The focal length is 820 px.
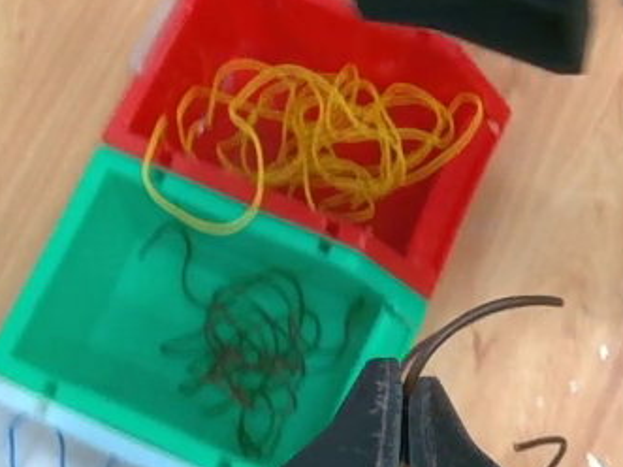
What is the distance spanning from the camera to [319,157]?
458mm

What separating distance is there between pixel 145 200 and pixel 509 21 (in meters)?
0.24

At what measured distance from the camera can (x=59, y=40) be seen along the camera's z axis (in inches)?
20.56

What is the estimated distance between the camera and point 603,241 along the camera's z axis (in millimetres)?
460

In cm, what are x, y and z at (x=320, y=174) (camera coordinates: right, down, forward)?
(0.7, -3.2, 45.5)

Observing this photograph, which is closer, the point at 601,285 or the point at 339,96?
the point at 339,96

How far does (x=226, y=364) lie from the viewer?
1.502 feet

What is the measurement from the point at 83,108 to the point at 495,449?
12.35 inches

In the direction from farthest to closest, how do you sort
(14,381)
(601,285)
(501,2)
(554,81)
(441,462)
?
1. (554,81)
2. (601,285)
3. (14,381)
4. (501,2)
5. (441,462)

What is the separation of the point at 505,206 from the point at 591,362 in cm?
10.3

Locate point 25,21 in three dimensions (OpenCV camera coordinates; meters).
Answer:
(-0.172, -0.128, 0.527)

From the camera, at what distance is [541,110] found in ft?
1.59

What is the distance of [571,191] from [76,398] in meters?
0.29

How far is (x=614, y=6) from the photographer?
497 mm

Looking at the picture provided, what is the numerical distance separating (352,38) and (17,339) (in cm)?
22.4

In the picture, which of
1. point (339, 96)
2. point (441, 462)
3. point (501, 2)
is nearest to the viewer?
point (441, 462)

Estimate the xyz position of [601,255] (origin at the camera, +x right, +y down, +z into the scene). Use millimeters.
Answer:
(169, 12, 458)

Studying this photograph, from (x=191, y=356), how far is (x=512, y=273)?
0.19 metres

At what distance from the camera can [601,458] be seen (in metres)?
0.43

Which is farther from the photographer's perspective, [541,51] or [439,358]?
[439,358]

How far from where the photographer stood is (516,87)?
0.49 m

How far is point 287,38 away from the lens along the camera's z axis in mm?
457

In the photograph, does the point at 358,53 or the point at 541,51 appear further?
the point at 358,53
